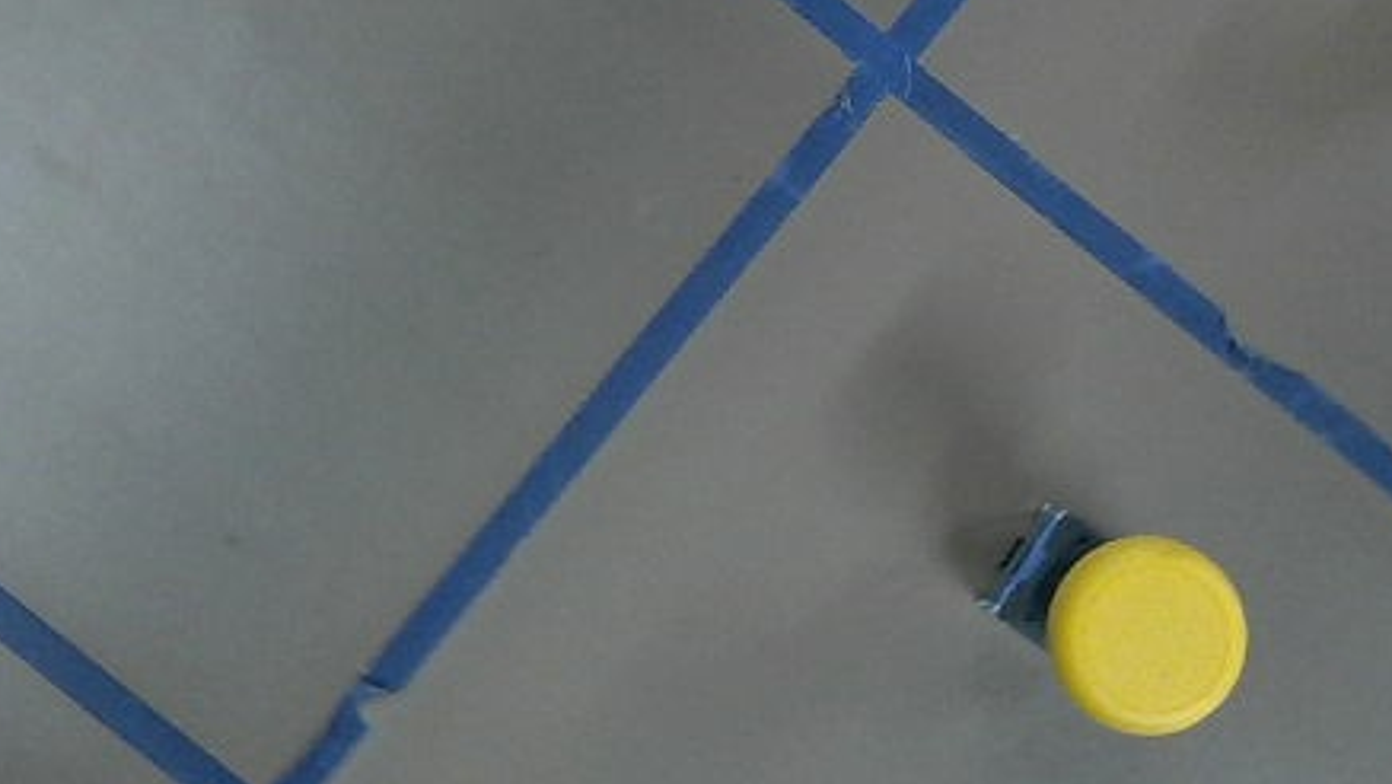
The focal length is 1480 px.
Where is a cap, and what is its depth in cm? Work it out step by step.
Position in the image: (1141, 616)
Edges: (1076, 564), (1218, 706)
Size in the image = √((1218 − 1076)² + (706 − 564)²) = 201 px
Actual size ≈ 3.9 cm
Depth = focal length × actual size / size in the image = 1480 × 3.9 / 201 = 28.7 cm
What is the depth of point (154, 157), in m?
0.362
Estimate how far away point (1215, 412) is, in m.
0.367
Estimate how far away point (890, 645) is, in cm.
36.3
